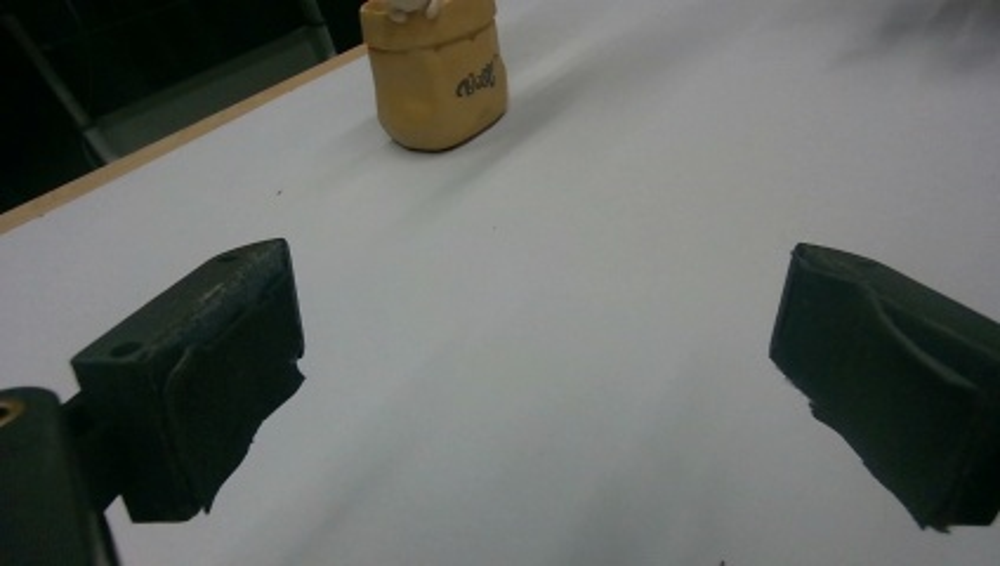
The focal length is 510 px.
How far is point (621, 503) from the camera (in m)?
0.14
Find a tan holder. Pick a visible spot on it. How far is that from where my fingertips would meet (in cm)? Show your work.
Where the fingertips would meet: at (545, 292), depth ≈ 11.2 cm
Tan holder: at (435, 74), depth ≈ 28.0 cm
Ahead = object depth - fingertip depth = 28.0 - 11.2 = 16.8 cm
Right of the fingertips ≈ -4.5 cm
Down from the fingertips ≈ -11.7 cm
Straight-line distance = sqrt(ahead^2 + right^2 + down^2) = sqrt(16.8^2 + (-4.5)^2 + (-11.7)^2) = 21.0 cm
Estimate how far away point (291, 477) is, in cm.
16.4
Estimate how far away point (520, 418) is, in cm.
16.7
